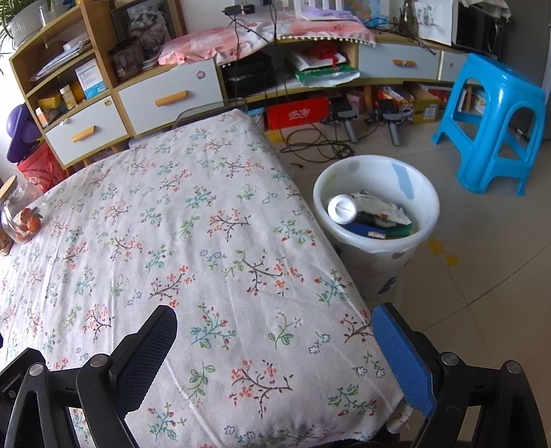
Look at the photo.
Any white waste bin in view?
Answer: Yep.
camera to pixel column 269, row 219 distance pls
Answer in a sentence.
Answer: It's about 31.4 cm away.
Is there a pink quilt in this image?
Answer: Yep.
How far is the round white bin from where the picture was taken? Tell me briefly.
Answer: Somewhere near 28.1 cm.
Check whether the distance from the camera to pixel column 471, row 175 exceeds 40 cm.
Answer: Yep.
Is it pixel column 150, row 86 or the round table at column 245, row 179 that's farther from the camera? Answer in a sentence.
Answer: I don't see a round table.
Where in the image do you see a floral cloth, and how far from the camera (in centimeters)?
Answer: column 213, row 242, 29.6 cm
